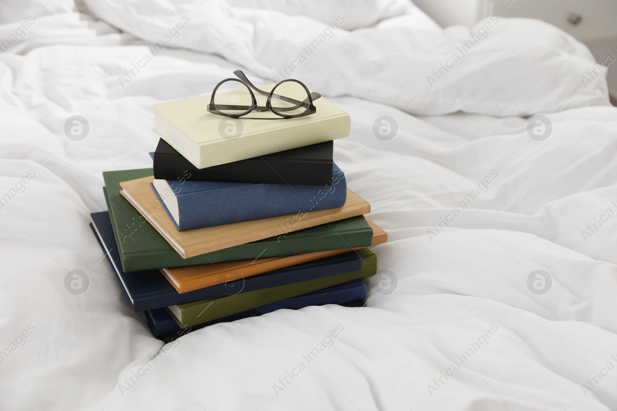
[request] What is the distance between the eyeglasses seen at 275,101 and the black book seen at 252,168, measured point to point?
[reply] 13 centimeters
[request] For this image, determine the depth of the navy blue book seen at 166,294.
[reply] 82 centimeters
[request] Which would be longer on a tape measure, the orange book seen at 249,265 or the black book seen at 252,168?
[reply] The orange book
